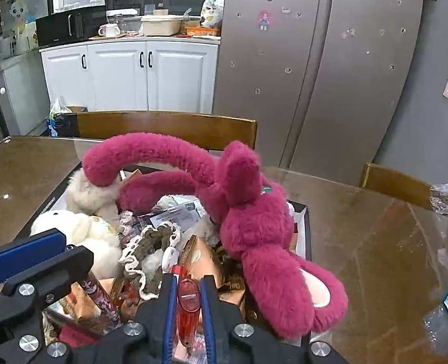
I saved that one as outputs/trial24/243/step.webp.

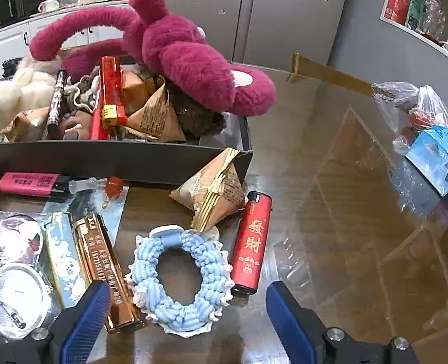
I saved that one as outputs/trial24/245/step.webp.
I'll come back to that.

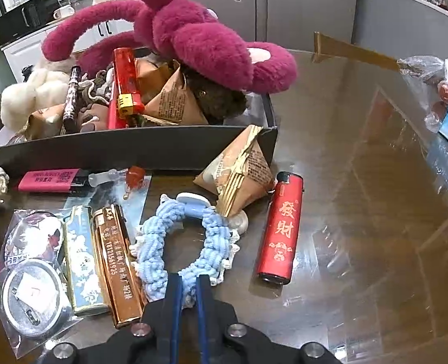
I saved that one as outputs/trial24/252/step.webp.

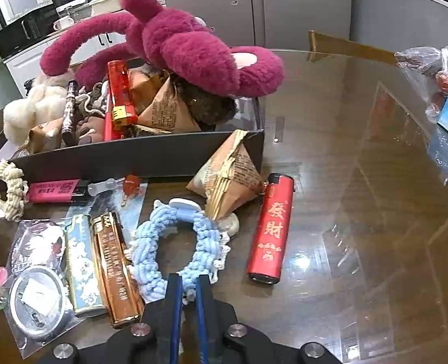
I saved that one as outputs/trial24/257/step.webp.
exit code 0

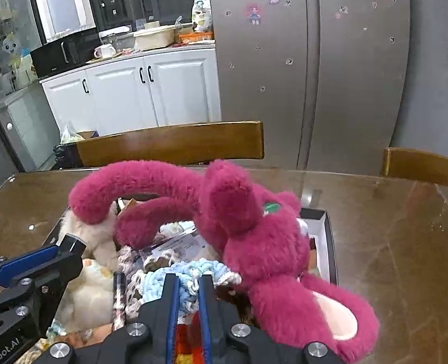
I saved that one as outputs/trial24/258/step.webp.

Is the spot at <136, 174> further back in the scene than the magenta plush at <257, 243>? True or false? true
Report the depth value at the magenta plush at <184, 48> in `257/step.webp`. ~17.3 cm
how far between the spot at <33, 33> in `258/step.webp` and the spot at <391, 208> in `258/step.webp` ~244.3 cm
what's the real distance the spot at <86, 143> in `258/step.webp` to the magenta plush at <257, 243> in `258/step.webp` ~47.5 cm
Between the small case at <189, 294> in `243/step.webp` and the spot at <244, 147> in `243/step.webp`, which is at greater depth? the spot at <244, 147> in `243/step.webp`
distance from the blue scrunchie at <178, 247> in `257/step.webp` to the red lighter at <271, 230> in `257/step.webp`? ~6.1 cm
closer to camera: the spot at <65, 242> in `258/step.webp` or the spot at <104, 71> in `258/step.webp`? the spot at <65, 242> in `258/step.webp`
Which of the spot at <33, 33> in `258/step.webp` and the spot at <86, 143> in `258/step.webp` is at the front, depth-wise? the spot at <86, 143> in `258/step.webp`
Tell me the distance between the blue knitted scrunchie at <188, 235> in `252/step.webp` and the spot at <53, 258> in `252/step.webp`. ~9.2 cm
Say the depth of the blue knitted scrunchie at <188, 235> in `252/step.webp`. ~15.6 cm
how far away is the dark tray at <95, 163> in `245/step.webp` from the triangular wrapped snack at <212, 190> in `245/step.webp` ~9.5 cm
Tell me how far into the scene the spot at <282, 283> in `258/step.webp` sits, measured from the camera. ~13.9 cm
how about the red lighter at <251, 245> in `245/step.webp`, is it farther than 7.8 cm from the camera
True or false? true
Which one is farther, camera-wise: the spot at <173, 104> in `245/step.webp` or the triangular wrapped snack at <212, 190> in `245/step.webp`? the spot at <173, 104> in `245/step.webp`
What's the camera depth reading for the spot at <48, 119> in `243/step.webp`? ~149.1 cm
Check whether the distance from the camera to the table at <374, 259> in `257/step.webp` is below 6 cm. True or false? false
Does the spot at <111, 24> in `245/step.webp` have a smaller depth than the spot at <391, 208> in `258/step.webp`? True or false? true
